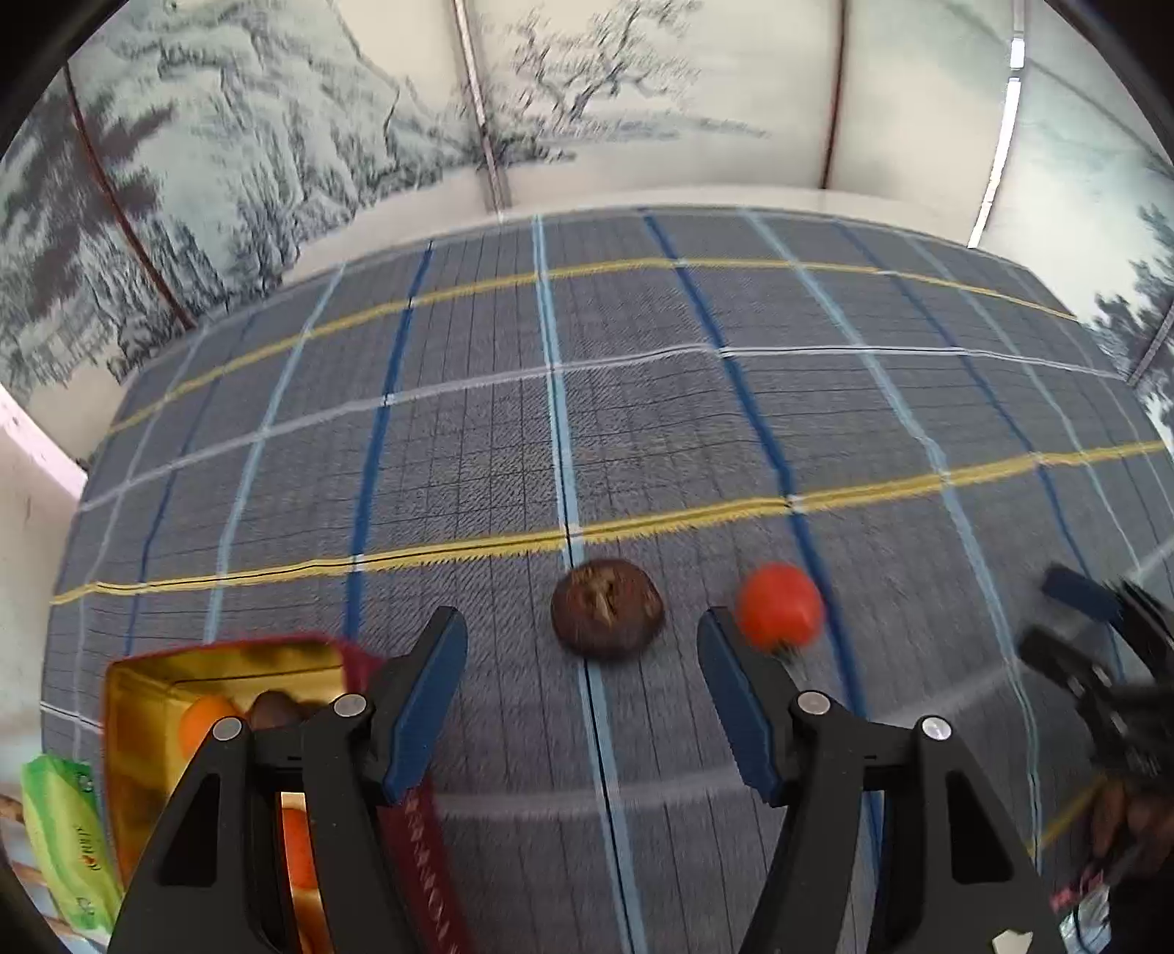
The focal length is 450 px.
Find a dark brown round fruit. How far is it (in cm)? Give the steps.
Position in the image: (607, 606)
Edges: (550, 610), (665, 610)
Apparent span = 665 - 550 = 115 px
True span: about 4.2 cm
Depth = focal length * true span / apparent span = 450 * 4.2 / 115 = 16.4 cm
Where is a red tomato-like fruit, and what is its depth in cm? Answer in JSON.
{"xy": [780, 606], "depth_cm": 14.6}
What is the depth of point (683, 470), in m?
0.210
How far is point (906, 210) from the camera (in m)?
0.409
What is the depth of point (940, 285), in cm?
30.0
